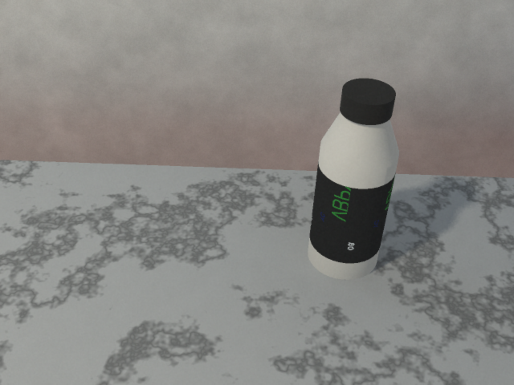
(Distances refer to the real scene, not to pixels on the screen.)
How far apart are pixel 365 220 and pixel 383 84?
0.082 meters

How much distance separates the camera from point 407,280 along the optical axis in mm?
436

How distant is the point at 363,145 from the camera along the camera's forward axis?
1.232 feet

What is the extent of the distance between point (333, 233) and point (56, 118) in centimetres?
30.1

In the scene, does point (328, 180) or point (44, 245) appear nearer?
point (328, 180)

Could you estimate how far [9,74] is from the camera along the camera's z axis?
563mm

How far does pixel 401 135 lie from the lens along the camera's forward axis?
0.599 meters

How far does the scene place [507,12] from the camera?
0.526 meters

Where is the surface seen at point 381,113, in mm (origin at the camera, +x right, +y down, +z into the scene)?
(69, -44, 367)

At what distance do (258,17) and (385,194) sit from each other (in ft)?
0.680

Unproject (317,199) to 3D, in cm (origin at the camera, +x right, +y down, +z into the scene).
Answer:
(3.8, 0.4, 41.3)

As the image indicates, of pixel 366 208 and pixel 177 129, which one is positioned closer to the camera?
pixel 366 208

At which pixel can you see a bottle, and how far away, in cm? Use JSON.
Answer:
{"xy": [354, 182], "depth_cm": 38.5}

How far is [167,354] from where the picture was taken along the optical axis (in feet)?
1.255

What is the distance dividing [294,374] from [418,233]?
0.508ft

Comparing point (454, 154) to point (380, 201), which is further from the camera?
point (454, 154)

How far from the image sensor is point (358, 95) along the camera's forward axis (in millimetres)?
370

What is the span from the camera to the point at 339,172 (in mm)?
386
